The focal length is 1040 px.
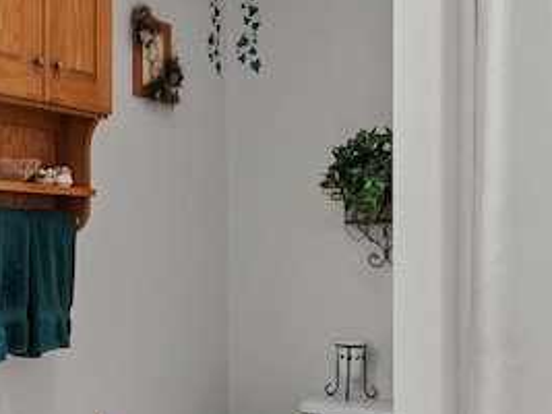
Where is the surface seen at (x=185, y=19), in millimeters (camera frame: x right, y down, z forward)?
(-311, -632, 3568)

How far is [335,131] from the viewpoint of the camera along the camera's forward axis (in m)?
3.66

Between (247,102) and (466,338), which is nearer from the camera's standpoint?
(466,338)

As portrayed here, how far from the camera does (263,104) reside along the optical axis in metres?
3.79

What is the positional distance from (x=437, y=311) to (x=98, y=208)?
4.22ft

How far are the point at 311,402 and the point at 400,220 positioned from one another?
1330 millimetres

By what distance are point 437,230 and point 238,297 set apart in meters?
1.75

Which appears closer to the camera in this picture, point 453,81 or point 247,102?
point 453,81

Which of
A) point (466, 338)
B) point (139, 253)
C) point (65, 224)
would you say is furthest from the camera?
point (139, 253)

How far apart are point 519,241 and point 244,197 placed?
1.80 meters

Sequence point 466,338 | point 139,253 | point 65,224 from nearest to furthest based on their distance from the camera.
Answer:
point 466,338, point 65,224, point 139,253

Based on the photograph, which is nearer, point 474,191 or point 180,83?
point 474,191

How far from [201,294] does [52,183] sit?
45.6 inches

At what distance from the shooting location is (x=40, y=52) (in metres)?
2.44

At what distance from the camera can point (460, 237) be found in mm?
2182

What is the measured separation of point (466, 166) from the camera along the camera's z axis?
2183mm

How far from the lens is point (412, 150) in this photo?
2.17 meters

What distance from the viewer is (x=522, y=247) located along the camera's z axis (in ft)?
6.90

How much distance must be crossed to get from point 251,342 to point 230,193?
1.80 ft

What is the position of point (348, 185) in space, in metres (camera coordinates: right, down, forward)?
(0.23, -0.07, 3.43)

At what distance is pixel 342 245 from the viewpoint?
3.62 metres

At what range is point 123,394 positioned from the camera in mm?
3160

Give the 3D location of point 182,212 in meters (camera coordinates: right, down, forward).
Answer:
(-0.32, 0.02, 3.53)
